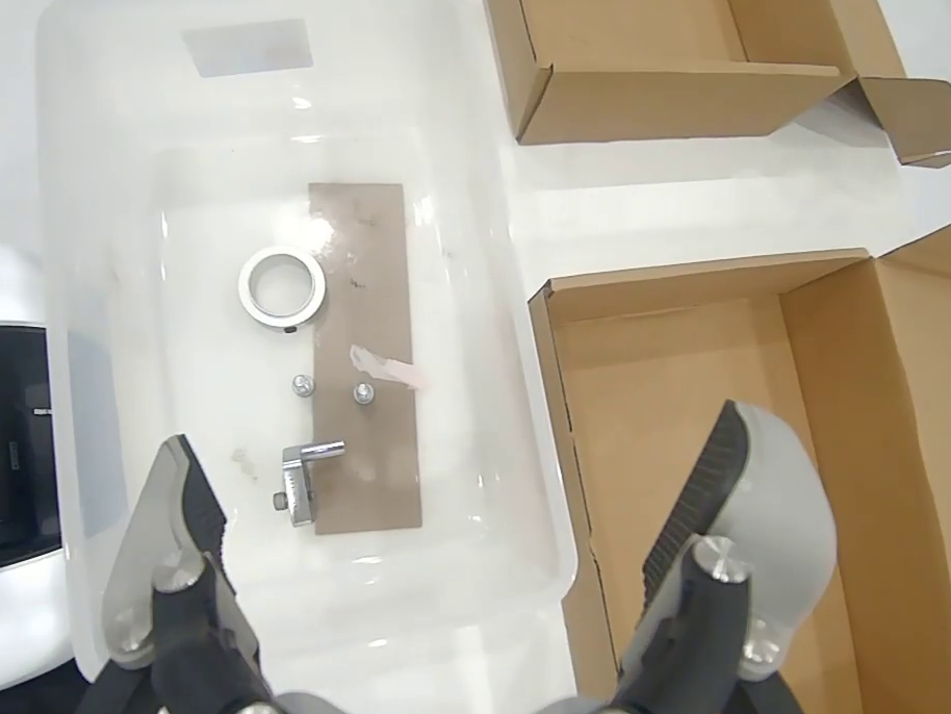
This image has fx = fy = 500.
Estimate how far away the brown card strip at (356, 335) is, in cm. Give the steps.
True size: about 21.7 cm
Edge pixels: (347, 183), (368, 530)
Apparent size = sqrt((368 - 347)^2 + (530 - 183)^2) = 348 px
Depth = focal length * true size / apparent size = 500 * 21.7 / 348 = 31.2 cm
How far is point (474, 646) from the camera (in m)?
0.293
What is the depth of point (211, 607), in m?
0.080
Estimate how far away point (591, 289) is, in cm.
26.3
